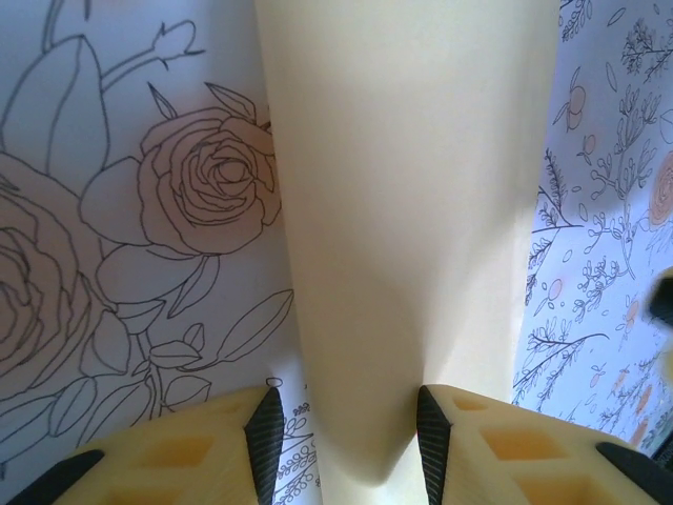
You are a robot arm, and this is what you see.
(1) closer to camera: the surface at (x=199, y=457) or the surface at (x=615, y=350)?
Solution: the surface at (x=199, y=457)
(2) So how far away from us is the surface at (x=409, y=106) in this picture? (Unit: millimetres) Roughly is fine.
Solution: 91 mm
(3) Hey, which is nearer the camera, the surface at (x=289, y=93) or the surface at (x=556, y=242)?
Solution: the surface at (x=289, y=93)
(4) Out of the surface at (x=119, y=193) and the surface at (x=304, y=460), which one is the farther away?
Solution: the surface at (x=304, y=460)
